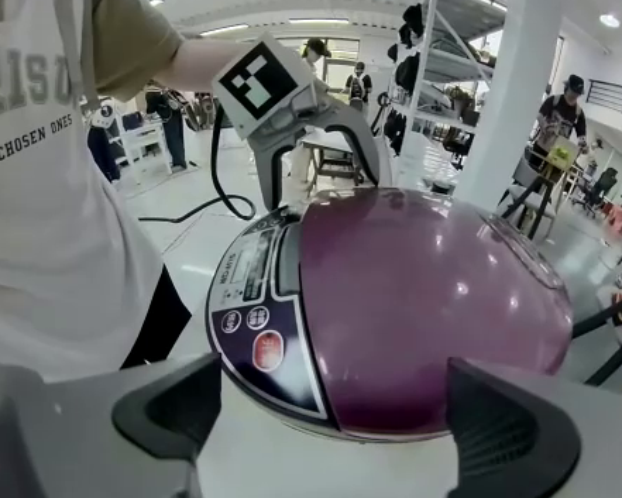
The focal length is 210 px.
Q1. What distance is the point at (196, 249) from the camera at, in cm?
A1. 170cm

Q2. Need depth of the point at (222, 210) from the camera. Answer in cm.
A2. 213cm

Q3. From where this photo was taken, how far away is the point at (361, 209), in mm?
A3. 183mm

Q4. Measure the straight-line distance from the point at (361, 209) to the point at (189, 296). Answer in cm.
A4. 150cm

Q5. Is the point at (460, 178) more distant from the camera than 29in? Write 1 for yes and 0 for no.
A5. 1

